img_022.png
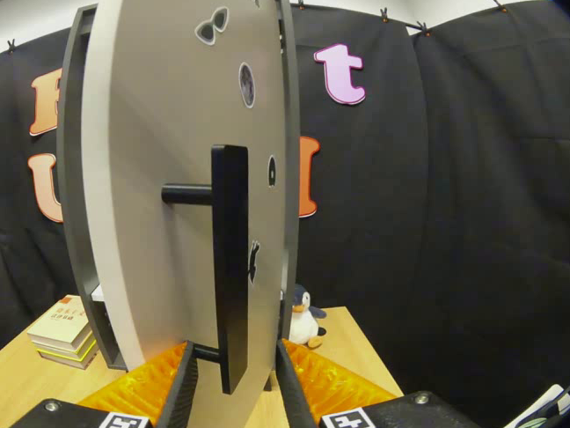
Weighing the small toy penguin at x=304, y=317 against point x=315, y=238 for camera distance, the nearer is the small toy penguin at x=304, y=317.
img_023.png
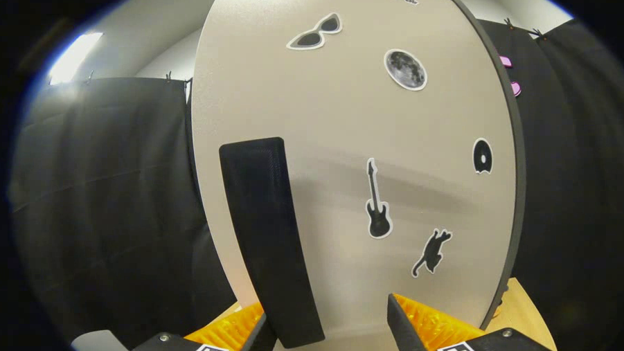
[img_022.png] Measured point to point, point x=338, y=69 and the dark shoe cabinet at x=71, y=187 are 0.846 m apart.
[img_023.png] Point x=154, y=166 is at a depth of 0.817 m.
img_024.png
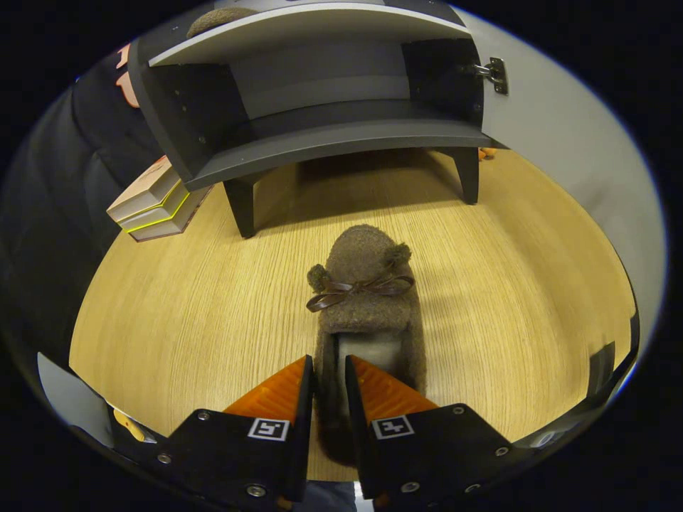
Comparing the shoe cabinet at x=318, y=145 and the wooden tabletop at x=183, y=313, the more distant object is the wooden tabletop.
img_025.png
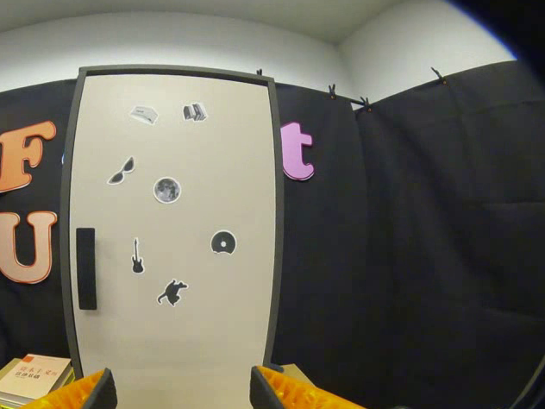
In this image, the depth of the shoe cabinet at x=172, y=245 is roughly 0.349 m.
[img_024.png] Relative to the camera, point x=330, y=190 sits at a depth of 0.320 m.
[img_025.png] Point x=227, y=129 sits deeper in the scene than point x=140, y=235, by 0.069 m.
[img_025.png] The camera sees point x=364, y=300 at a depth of 1.074 m.
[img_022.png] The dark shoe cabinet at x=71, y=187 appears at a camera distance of 0.342 m.
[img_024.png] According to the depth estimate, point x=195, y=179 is 0.180 m from the camera.
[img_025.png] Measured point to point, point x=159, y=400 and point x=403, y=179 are 1.078 m apart.
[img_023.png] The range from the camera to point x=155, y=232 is 0.761 m.
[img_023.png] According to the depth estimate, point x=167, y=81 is 0.892 m from the camera.
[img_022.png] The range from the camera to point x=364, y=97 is 0.839 m.
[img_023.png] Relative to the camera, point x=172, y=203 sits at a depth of 0.850 m.
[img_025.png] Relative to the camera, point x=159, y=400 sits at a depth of 0.307 m.
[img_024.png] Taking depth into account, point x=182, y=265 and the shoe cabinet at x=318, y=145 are 0.248 m apart.
